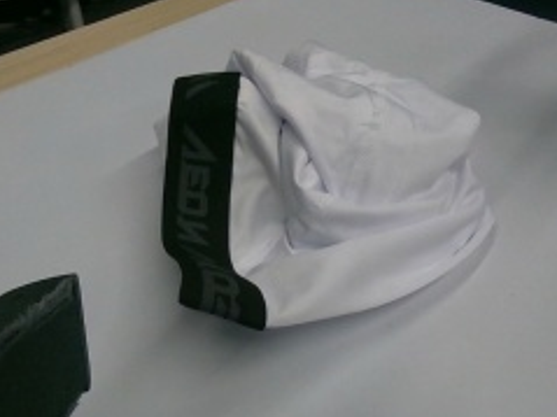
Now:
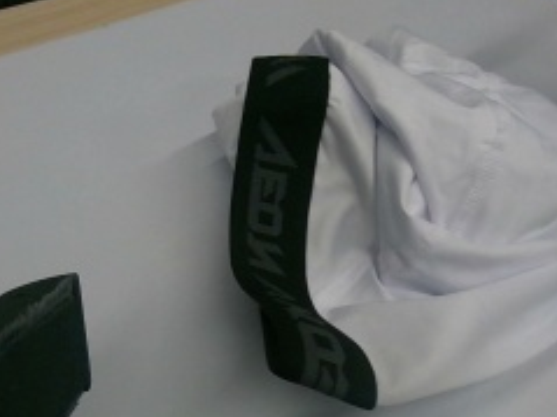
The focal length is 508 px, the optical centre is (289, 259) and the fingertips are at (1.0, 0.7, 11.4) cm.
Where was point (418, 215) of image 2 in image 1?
[313, 188]
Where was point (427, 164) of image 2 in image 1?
[317, 147]
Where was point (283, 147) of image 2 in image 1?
[204, 146]
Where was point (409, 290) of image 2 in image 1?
[311, 248]
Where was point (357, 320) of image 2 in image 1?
[265, 272]
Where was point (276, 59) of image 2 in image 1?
[195, 77]
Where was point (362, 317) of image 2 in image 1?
[268, 269]
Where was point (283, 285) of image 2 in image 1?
[206, 252]
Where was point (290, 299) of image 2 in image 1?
[210, 261]
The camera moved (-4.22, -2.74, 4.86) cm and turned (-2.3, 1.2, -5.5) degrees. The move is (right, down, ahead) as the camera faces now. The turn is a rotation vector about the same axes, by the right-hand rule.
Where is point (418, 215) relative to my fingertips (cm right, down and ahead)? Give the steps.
Same point in image 1: (313, 188)
Lens distortion: small
Corrected for the turn = (313, 188) rotated by (2.3, -1.2, 5.5) degrees = (310, 169)
Shift in x = 310 - 418 = -108 px
Pixels from centre = 310 - 289 = 21 px
Depth = (focal length × move right - pixels from centre × move ahead) / shift = (508 × (-4.22) - 21 × 4.86) / (-108) = (-2143.76 - 102.06) / (-108) = -2245.82 / (-108) = 20.8 cm
Right of the camera = (x - centre x) × depth / focal length = (418 - 289) × 20.8 / 508 = 5.3 cm
Down from the camera = (y - centre y) × depth / focal length = (215 - 259) × 20.8 / 508 = -1.8 cm
Offset = (right, down, depth) - fingertips = (5.3, -1.8, 20.8) - (1.0, 0.7, 11.4) = (4.3, -2.5, 9.4) cm
Would closing now pinch that exact spot? no
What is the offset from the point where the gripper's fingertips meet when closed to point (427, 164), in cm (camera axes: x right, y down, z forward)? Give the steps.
Same point in image 1: (317, 147)
Lens distortion: small
Corrected for the turn = (317, 147) rotated by (2.3, -1.2, 5.5) degrees = (318, 128)
Shift in x = 318 - 427 = -109 px
Pixels from centre = 318 - 289 = 29 px
Depth = (focal length × move right - pixels from centre × move ahead) / shift = (508 × (-4.22) - 29 × 4.86) / (-109) = (-2143.76 - 140.94) / (-109) = -2284.7 / (-109) = 21.0 cm
Right of the camera = (x - centre x) × depth / focal length = (427 - 289) × 21.0 / 508 = 5.7 cm
Down from the camera = (y - centre y) × depth / focal length = (164 - 259) × 21.0 / 508 = -3.9 cm
Offset = (right, down, depth) - fingertips = (5.7, -3.9, 21.0) - (1.0, 0.7, 11.4) = (4.7, -4.6, 9.6) cm
Would closing now pinch that exact spot? no
